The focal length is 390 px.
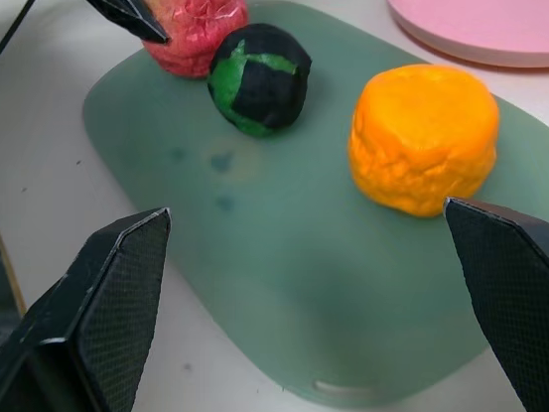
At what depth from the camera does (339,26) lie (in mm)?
299

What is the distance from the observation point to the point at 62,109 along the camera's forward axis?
11.29 inches

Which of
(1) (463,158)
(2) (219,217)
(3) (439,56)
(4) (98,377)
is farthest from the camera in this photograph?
(3) (439,56)

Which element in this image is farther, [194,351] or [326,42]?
[326,42]

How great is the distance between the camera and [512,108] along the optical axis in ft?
0.732

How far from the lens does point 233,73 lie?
0.662 ft

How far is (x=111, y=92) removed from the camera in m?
0.286

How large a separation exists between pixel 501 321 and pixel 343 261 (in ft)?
0.347

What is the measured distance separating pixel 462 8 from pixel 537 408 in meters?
0.297

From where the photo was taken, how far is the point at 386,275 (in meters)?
0.175

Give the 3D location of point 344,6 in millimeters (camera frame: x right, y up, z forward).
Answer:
(58, 166, 319)

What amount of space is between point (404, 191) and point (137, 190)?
0.149 metres

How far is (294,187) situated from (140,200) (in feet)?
0.291

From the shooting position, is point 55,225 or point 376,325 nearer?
point 376,325

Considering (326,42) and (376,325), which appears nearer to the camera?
(376,325)

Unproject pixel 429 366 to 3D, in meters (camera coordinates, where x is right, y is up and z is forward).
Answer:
(0.059, -0.061, 0.150)

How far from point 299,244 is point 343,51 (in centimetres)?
16.0

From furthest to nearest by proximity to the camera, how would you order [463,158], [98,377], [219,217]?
[219,217] → [463,158] → [98,377]

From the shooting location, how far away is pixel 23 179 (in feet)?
0.826

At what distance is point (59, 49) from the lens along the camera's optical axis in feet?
1.114

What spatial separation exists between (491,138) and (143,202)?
0.178m

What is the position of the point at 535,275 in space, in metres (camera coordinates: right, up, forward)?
(0.045, -0.012, 0.068)

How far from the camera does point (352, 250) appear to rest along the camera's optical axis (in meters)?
0.185
